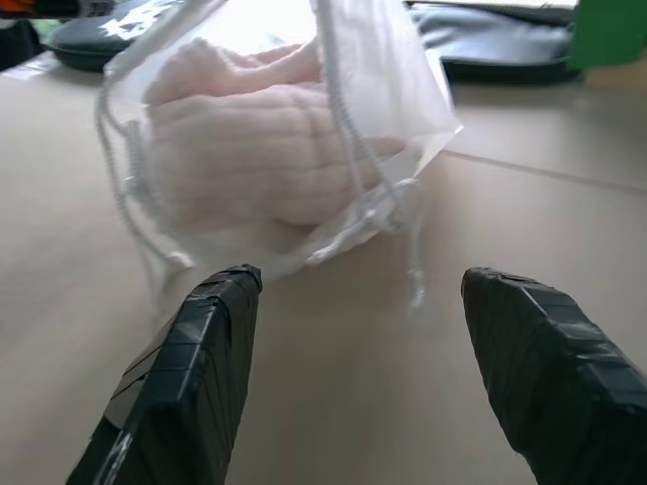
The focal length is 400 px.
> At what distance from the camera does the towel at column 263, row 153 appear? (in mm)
150
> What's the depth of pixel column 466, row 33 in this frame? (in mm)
361
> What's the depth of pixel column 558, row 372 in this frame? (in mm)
61
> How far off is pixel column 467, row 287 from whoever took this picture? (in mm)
98
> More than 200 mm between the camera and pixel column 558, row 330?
no
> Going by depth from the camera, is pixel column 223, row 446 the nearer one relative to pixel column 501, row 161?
yes
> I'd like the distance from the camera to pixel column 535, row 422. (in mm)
67
